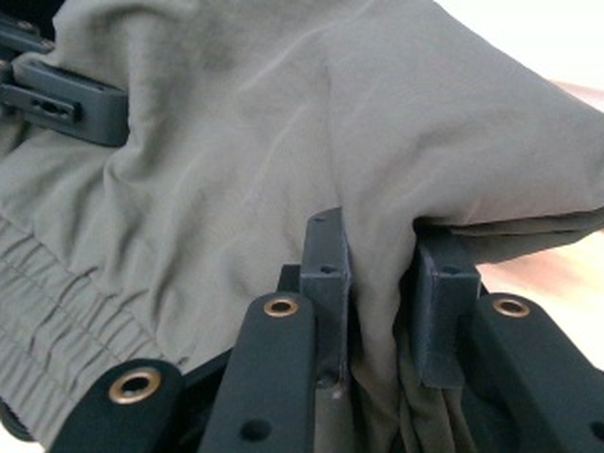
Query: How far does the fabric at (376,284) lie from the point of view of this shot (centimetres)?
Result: Its depth is about 8.5 centimetres.
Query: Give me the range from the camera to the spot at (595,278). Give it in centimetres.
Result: 19.7 centimetres.
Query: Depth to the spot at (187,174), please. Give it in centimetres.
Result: Depth: 17.3 centimetres.
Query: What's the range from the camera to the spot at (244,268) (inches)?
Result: Around 5.6 inches.
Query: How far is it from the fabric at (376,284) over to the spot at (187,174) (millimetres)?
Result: My estimate is 113 millimetres.
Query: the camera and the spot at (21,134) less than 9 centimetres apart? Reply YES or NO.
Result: NO
